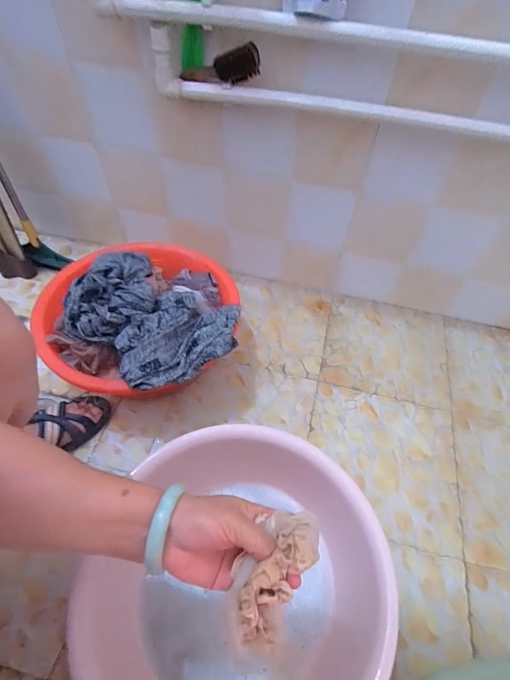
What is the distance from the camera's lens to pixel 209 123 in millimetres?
666

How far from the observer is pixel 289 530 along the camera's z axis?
0.30 meters

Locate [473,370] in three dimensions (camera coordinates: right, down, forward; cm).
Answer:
(51.2, 7.5, 80.8)

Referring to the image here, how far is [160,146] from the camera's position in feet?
2.40

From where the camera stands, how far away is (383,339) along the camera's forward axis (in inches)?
33.61

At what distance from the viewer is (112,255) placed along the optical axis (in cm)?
73.3

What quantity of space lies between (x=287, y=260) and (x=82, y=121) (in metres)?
0.51

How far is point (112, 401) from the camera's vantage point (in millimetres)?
708

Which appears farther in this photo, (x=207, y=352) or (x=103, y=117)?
(x=103, y=117)

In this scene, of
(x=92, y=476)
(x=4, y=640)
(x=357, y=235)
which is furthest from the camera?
(x=357, y=235)

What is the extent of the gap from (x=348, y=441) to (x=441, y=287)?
1.461 feet

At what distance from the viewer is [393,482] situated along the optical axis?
2.096 feet

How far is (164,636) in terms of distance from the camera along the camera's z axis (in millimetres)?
485

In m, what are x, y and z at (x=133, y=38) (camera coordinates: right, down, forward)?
(-0.180, -0.445, 0.560)

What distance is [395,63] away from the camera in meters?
0.56

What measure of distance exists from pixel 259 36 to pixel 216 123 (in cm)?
15.8

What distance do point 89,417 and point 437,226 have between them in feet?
2.60

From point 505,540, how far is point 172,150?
0.95 m

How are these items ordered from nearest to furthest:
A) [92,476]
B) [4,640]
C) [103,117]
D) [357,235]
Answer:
[92,476]
[4,640]
[103,117]
[357,235]

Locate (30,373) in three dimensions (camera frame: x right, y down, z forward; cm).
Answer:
(-21.2, 3.3, 33.3)

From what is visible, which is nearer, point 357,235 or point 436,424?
point 436,424

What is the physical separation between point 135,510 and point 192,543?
0.190ft
